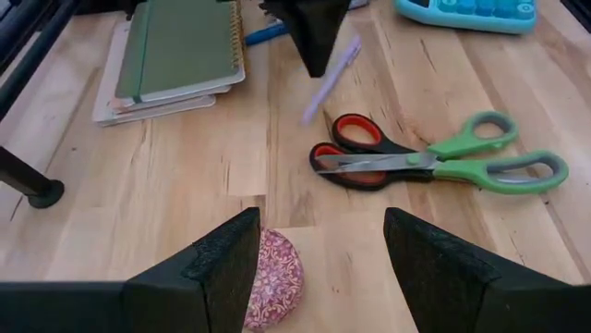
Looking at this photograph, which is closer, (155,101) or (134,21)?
(155,101)

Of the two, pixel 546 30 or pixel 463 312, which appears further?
pixel 546 30

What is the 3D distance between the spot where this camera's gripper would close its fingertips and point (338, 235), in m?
0.130

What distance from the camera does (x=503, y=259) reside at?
0.068 m

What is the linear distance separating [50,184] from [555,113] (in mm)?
471

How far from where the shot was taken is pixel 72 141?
30.9 cm

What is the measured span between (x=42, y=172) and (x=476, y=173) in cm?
39.6

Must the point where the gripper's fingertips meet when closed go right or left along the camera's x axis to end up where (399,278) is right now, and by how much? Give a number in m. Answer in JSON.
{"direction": "right", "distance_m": 0.022}

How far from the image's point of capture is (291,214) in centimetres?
24.7

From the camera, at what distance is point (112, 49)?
372mm

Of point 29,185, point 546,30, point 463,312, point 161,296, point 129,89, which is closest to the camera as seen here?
point 161,296

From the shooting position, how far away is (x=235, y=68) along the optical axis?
11.66 inches

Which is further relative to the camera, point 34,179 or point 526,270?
point 34,179

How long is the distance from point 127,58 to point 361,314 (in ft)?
1.118

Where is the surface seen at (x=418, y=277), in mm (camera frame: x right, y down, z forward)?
(34, 30, 82)

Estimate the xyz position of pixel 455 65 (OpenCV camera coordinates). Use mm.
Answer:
(171, -113, 322)

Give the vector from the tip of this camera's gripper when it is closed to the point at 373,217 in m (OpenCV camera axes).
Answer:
(0.050, 0.020, 0.130)

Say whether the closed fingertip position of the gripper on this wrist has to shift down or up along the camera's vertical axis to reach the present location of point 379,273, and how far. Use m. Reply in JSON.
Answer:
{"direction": "down", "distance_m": 0.056}

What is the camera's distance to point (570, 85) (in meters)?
0.294

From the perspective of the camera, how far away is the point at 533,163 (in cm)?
24.1

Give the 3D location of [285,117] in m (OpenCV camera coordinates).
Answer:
(-0.012, -0.053, 0.302)

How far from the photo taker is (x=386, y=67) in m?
0.329

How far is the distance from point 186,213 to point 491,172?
0.836 feet

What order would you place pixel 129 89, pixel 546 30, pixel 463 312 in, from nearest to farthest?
pixel 463 312
pixel 129 89
pixel 546 30

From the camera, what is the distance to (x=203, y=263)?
6.5 centimetres

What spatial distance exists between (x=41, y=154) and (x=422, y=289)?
1.226ft

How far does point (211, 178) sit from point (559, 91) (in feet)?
1.141
